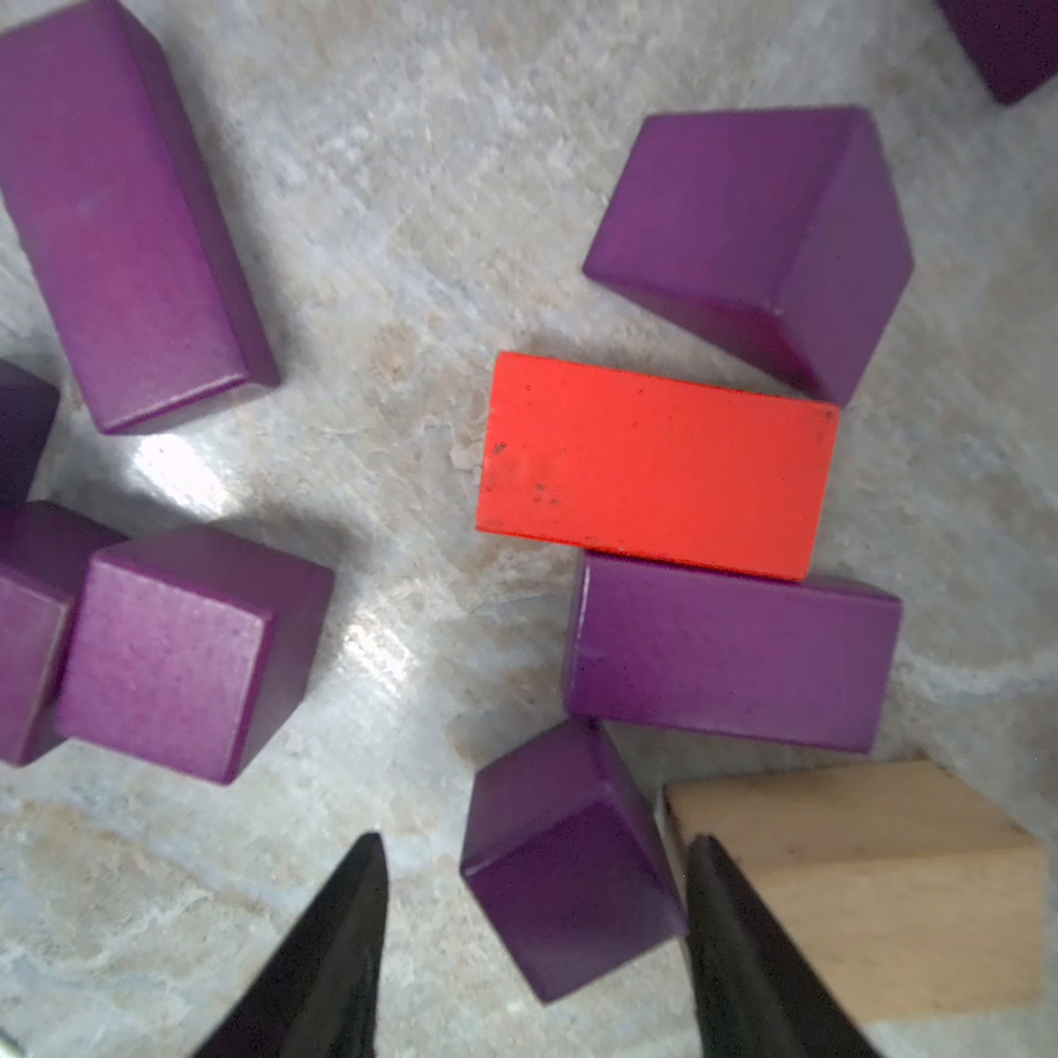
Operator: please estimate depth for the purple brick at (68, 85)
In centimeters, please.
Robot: 9.2 cm
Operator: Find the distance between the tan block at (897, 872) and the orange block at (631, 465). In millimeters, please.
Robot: 80 mm
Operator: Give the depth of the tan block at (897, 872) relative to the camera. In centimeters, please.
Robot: 10.2 cm
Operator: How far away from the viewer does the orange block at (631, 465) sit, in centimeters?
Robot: 10.3 cm
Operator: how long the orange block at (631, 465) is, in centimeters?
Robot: 5.9 cm
